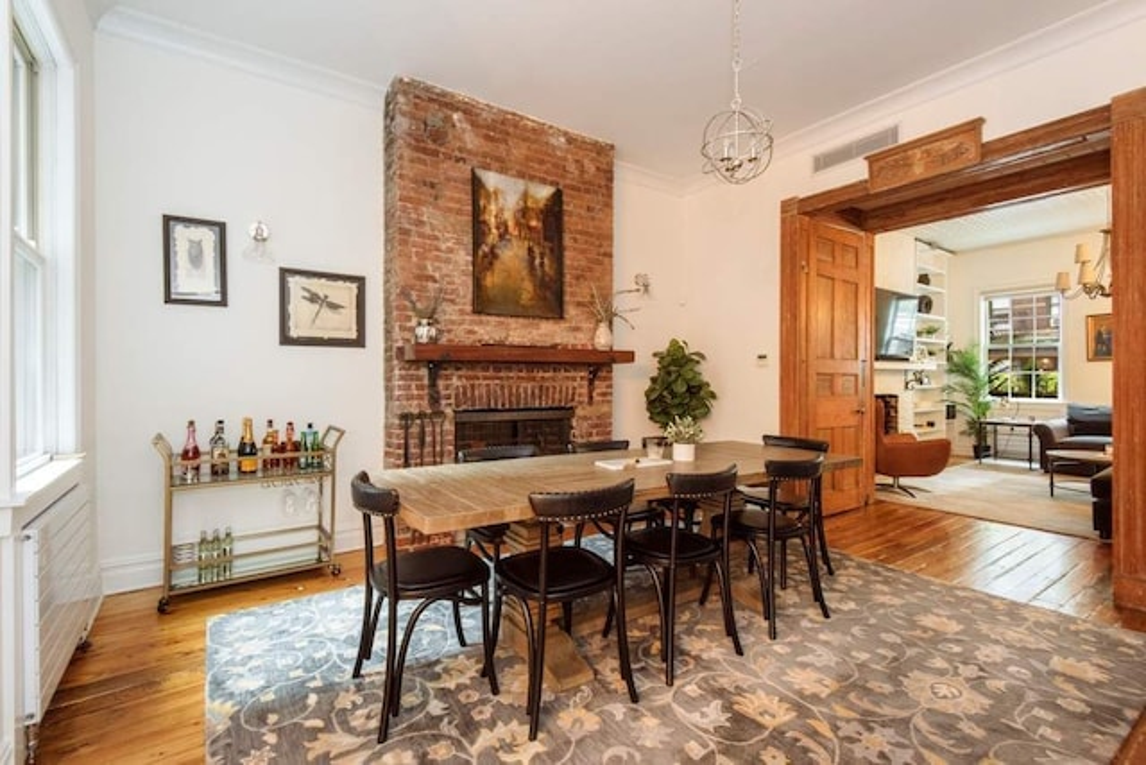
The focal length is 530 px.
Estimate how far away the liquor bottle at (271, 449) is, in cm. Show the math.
Edge pixels: (270, 418), (270, 472)
Physical size ≈ 34.4 cm
Size in the image = 472 - 418 = 54 px
Distance from the camera = focal length * physical size / size in the image = 530 * 34.4 / 54 = 337.6 cm
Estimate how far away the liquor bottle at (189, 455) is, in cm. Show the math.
Edge pixels: (190, 419), (190, 484)
Physical size ≈ 37.8 cm
Size in the image = 484 - 419 = 65 px
Distance from the camera = focal length * physical size / size in the image = 530 * 37.8 / 65 = 308.2 cm
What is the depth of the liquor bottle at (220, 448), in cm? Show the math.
Edge pixels: (218, 419), (221, 477)
Physical size ≈ 35.1 cm
Size in the image = sqrt((221 - 218)^2 + (477 - 419)^2) = 58 px
Distance from the camera = focal length * physical size / size in the image = 530 * 35.1 / 58 = 320.7 cm
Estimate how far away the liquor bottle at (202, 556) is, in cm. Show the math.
Edge pixels: (203, 529), (203, 584)
Physical size ≈ 32.3 cm
Size in the image = 584 - 529 = 55 px
Distance from the camera = focal length * physical size / size in the image = 530 * 32.3 / 55 = 311.3 cm
